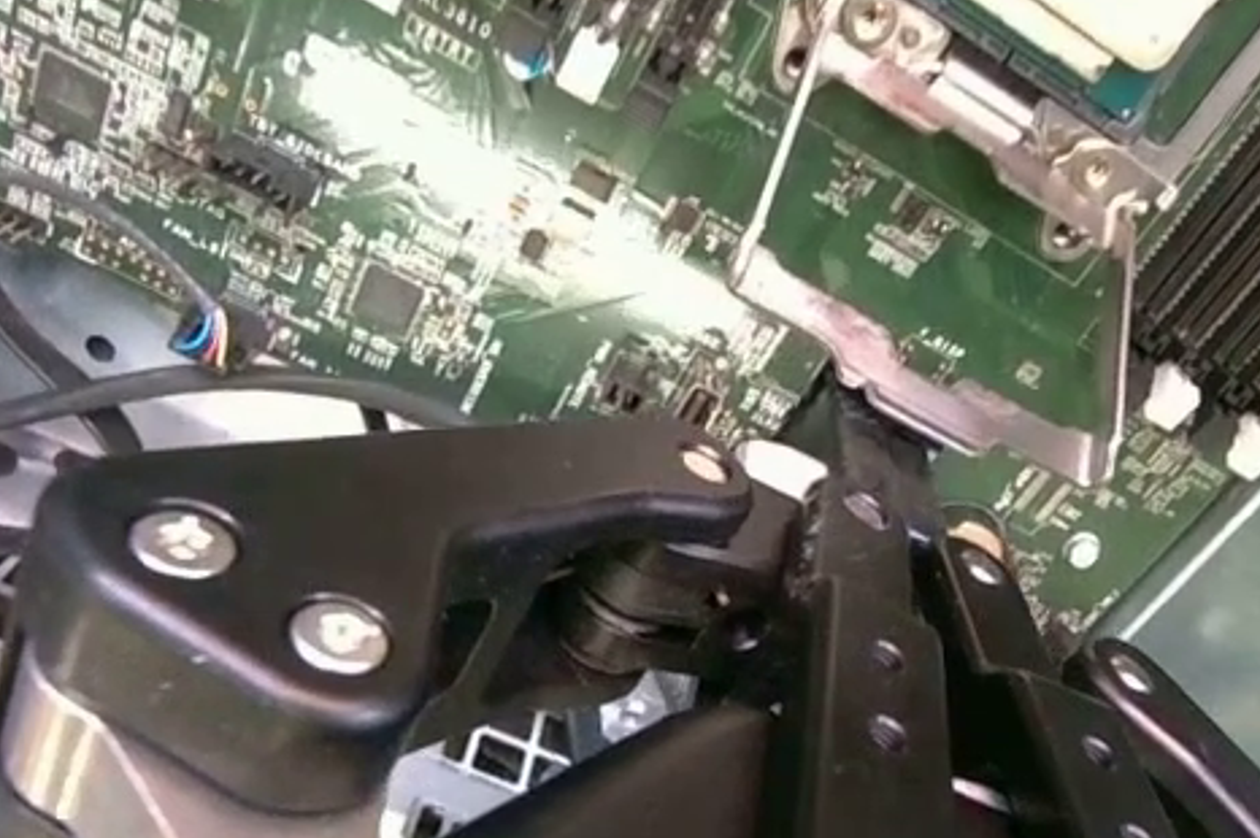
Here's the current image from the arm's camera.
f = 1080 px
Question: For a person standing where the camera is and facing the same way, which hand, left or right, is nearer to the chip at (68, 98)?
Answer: Left.

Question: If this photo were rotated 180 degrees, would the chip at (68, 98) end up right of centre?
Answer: Yes.

